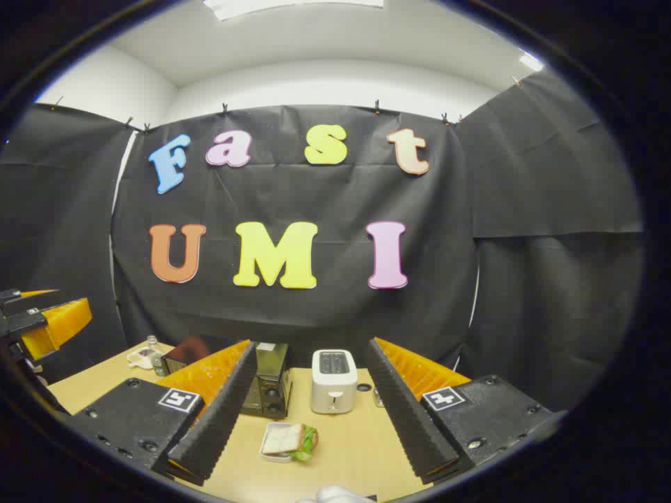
Identify the one closer to the camera: the oven at (269, 380) or point (466, 228).

the oven at (269, 380)

Farther one, the white toaster at (333, 380) or point (412, 178)?

point (412, 178)

Depth to the small jar at (153, 352), please.

around 18.3 inches

Is point (336, 381) nearer the camera than point (279, 191) is? Reply YES or NO.

YES

how far apart the oven at (269, 380) and the small jar at (153, 352)

around 17.0 inches

How far does point (479, 202) sit from the white toaster at (333, 380)?

around 38.2 inches

